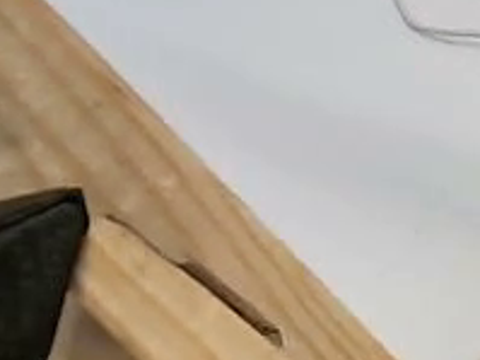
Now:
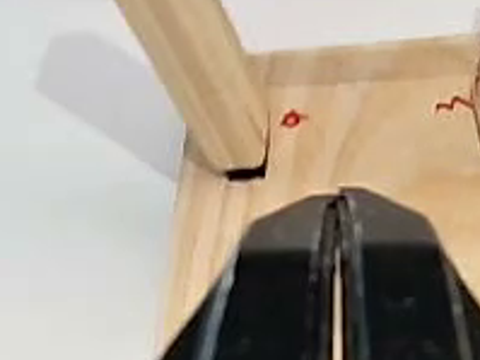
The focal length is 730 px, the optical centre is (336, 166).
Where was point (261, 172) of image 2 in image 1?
out of view
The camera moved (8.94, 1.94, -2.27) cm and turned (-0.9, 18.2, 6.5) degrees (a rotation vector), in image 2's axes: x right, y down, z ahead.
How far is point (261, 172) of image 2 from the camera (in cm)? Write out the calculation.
Same point in image 1: out of view, so can't triangulate
Depth ≈ 25.9 cm
